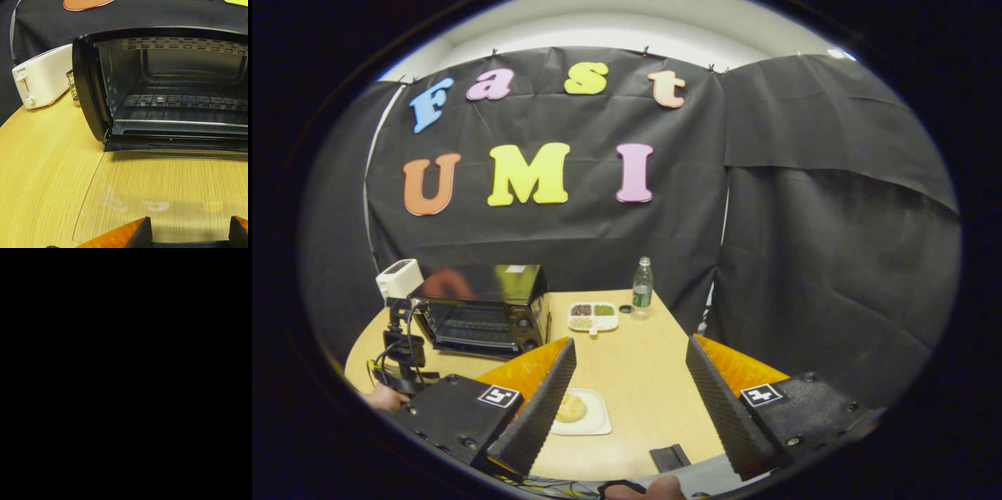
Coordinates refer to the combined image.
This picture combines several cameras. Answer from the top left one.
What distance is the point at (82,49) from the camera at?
6.9 in

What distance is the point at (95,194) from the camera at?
8.3 in

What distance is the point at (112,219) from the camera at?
6.9 in

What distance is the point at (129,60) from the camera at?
11.6 in

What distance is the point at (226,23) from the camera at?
5.0 in

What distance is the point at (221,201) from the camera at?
6.2 in

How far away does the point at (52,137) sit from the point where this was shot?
13.1 in

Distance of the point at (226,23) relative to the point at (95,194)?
10.4 in

